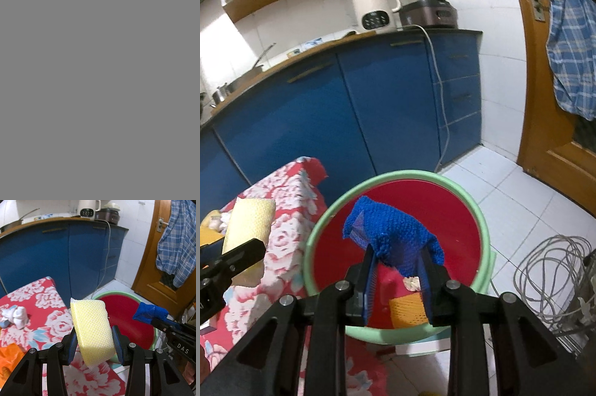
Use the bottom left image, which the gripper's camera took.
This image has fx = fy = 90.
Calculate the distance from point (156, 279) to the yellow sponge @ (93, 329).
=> 43.0 inches
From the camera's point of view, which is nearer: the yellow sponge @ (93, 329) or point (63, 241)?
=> the yellow sponge @ (93, 329)
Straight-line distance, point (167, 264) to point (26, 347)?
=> 45.0 inches
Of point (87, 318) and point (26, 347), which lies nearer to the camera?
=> point (87, 318)
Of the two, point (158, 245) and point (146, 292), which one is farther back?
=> point (146, 292)
